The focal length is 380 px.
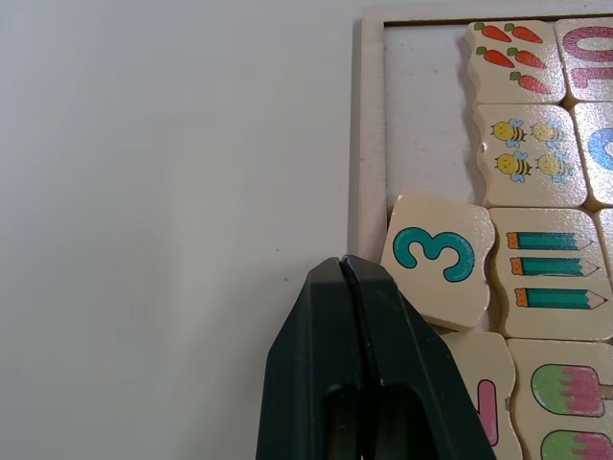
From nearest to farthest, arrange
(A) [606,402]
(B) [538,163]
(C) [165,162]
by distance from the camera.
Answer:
(A) [606,402] < (B) [538,163] < (C) [165,162]

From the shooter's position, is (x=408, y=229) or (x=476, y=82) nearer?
(x=408, y=229)

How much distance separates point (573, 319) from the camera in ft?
0.31

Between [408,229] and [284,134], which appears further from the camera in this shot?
[284,134]

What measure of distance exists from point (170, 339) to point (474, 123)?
4.64 inches

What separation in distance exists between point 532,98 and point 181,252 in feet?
0.41

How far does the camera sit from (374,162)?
12.3cm

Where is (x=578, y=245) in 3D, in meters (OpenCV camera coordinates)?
(0.075, 0.004, 0.102)

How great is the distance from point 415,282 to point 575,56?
100 mm

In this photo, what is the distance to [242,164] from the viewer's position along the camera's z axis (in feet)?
0.43

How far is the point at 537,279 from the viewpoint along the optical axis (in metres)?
0.10

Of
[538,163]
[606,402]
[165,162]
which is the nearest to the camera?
[606,402]

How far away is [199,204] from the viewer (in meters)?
0.12

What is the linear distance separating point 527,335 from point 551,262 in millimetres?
22

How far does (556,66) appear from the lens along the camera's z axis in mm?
125

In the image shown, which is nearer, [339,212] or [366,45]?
[339,212]

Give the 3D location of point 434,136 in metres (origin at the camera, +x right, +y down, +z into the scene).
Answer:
(0.042, -0.031, 0.124)

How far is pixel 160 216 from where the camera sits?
126 millimetres

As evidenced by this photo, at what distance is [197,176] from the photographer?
0.427 feet

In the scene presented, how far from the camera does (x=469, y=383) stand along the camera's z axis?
0.09 m

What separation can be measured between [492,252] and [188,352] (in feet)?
0.30

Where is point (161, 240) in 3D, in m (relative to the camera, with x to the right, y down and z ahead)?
(-0.047, 0.003, 0.122)
